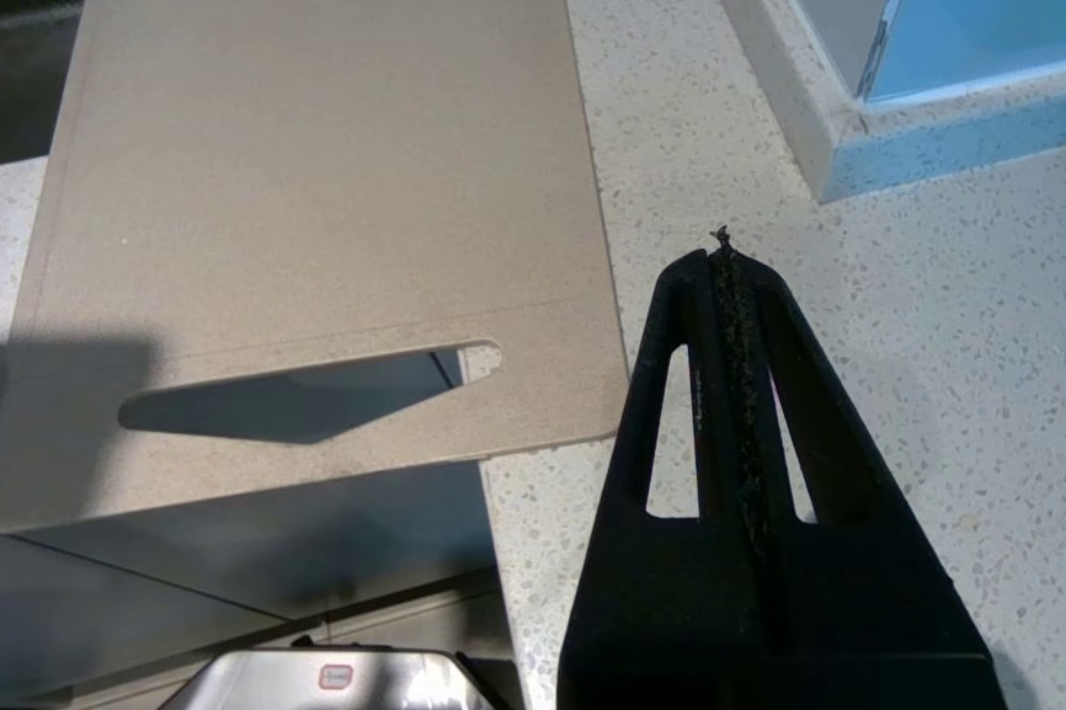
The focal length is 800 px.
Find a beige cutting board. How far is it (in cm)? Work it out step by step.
Pixel: (320, 202)
Opposite edges: (37, 215), (583, 127)
Size in pixels = sqrt((583 - 37)^2 + (215 - 127)^2) = 553 px
True size ≈ 25.9 cm
Depth = focal length * true size / size in pixels = 800 * 25.9 / 553 = 37.5 cm
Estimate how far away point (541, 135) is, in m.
0.384
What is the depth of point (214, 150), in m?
0.383
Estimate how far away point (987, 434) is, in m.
0.314
